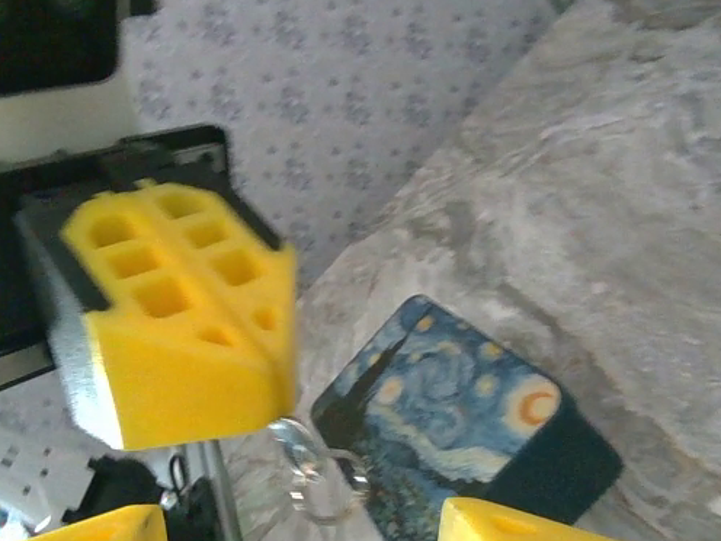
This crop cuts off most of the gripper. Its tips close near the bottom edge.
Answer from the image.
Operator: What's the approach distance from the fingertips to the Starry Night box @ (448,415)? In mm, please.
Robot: The gripper's remaining advance to be level with the Starry Night box @ (448,415) is 210 millimeters.
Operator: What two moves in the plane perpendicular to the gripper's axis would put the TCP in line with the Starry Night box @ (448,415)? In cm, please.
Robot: The in-plane displacement from the gripper axis to the Starry Night box @ (448,415) amounts to 9.0 centimeters to the right and 12.7 centimeters down.
